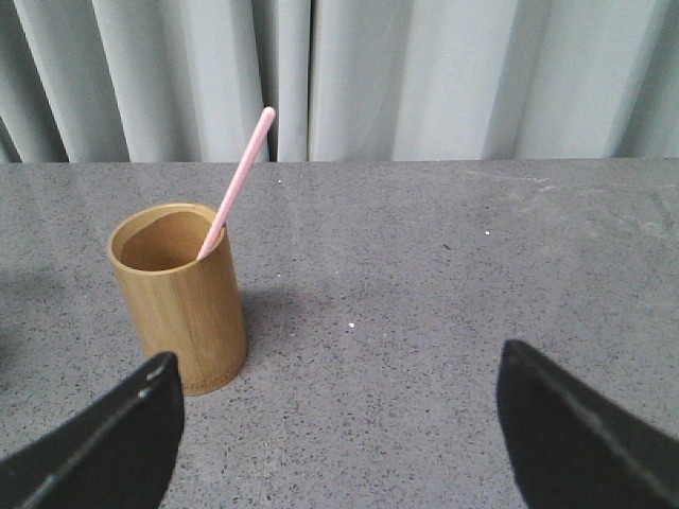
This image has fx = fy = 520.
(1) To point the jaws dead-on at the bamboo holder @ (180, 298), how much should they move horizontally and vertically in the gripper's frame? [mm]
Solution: 107 mm left, 85 mm down
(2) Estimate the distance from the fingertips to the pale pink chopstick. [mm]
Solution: approx. 258 mm
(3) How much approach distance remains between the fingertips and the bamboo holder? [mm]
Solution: approx. 213 mm
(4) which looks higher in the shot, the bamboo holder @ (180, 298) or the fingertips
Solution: the bamboo holder @ (180, 298)
